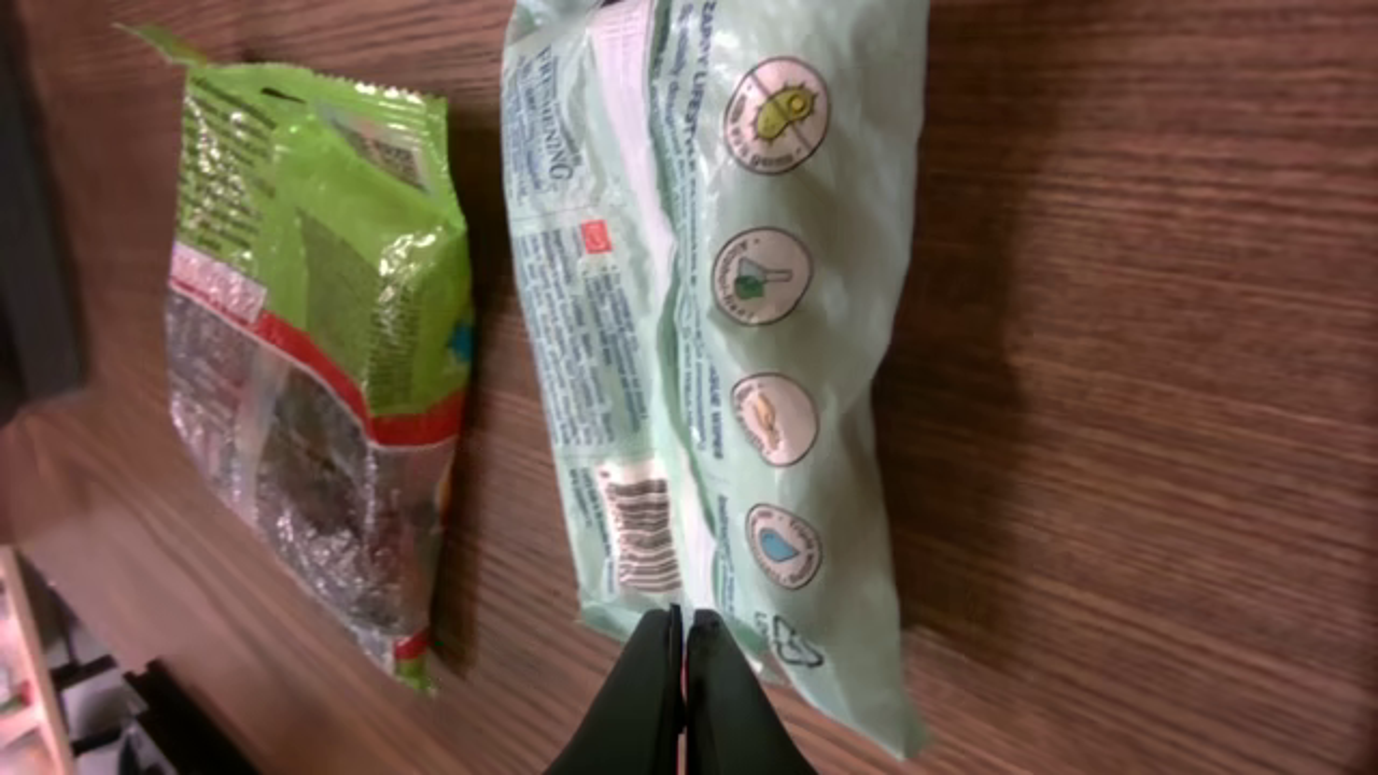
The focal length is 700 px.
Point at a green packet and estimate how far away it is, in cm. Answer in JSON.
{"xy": [317, 278], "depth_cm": 18.4}
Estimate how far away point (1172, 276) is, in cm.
8.9
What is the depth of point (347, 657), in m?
0.270
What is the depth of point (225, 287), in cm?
21.2
